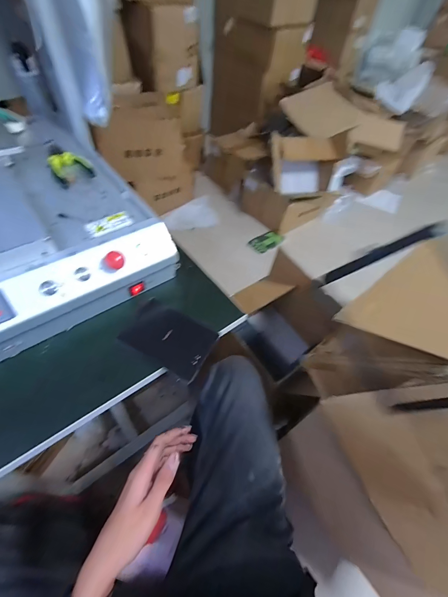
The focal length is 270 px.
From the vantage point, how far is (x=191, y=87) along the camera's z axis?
1739mm

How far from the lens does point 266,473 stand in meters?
0.464

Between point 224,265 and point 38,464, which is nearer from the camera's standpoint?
point 38,464

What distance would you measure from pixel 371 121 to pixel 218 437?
7.195ft

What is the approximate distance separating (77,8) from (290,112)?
5.020 feet

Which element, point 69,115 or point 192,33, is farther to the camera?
point 192,33

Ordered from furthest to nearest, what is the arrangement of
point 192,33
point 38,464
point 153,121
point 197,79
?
1. point 197,79
2. point 192,33
3. point 153,121
4. point 38,464

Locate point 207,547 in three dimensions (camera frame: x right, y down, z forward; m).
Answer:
(-0.025, 0.373, 0.406)

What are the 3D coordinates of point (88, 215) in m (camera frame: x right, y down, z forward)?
(-0.233, -0.142, 0.464)

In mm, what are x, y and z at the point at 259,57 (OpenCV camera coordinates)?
(243, -1641, 1851)

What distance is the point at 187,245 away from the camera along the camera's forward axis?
178.1 centimetres

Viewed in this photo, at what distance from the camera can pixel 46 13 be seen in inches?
19.30

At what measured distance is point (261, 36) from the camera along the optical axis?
1735 mm

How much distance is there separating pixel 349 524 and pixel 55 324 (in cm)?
64.9

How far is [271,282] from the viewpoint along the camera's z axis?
102.4 cm

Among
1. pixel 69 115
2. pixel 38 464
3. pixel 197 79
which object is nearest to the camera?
pixel 69 115

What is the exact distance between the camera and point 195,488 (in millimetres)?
486

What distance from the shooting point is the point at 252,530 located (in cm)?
40.5

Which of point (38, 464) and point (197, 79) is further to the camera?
point (197, 79)

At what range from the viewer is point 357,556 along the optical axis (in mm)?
516

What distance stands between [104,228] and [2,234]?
0.276m

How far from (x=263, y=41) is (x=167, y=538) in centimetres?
245.2

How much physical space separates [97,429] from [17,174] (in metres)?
0.894
